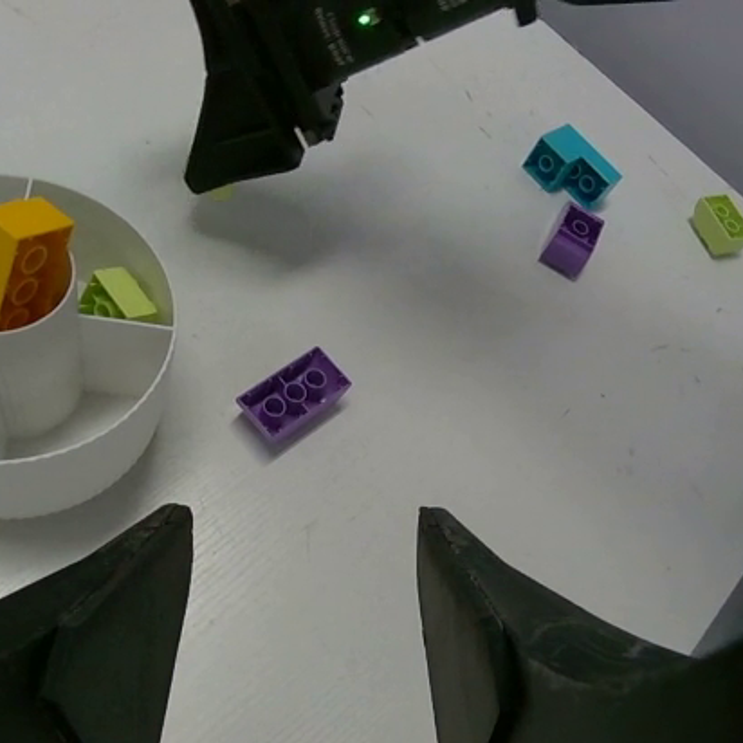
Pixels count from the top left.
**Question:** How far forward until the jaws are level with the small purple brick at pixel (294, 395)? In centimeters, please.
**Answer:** approx. 20.2cm

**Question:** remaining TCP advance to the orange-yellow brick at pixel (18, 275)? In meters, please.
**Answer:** approx. 0.144m

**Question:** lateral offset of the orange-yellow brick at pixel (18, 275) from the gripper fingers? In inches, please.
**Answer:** left 4.6in

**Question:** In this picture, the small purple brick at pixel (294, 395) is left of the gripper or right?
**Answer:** left

